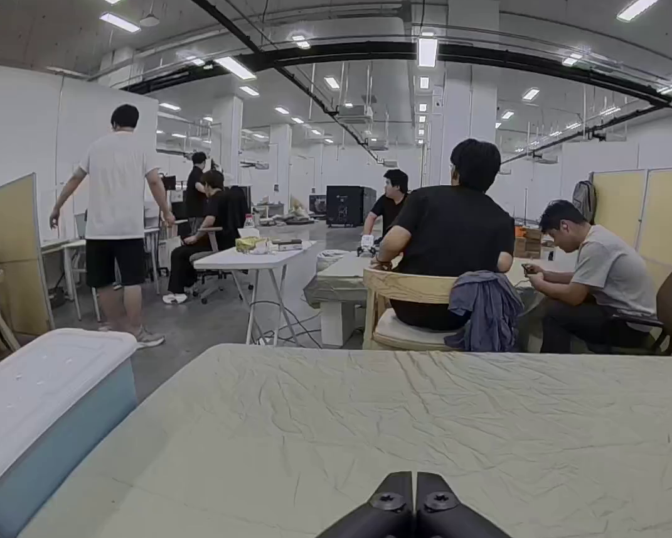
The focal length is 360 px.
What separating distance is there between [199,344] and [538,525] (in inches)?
98.19

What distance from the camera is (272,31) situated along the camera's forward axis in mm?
5878

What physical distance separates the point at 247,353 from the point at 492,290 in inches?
33.15

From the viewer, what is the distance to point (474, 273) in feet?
3.704

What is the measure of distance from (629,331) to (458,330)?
0.830 m

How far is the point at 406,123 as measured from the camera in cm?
700.1

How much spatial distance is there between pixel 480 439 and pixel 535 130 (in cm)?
785.5

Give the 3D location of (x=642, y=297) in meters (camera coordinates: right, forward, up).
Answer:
(1.364, 1.194, -0.085)

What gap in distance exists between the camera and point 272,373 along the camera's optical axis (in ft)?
3.225

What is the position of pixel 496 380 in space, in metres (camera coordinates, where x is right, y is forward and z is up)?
(0.433, 0.872, -0.303)

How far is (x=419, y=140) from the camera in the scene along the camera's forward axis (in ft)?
22.919

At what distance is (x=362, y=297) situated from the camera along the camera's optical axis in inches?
83.98

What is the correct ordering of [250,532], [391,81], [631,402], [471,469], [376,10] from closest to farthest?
[250,532] < [471,469] < [631,402] < [376,10] < [391,81]

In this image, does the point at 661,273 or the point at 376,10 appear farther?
the point at 376,10

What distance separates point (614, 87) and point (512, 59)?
2.083 m

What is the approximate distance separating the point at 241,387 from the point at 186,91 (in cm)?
763.8

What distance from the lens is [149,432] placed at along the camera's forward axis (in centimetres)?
70.7

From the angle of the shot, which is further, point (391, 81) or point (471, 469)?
point (391, 81)

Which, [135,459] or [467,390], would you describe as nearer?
[135,459]

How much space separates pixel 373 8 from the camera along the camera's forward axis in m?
5.212

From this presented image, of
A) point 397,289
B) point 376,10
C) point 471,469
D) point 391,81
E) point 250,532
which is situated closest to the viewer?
point 250,532

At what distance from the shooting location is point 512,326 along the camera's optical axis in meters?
1.194

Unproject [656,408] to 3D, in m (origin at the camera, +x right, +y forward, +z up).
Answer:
(0.825, 0.614, -0.349)
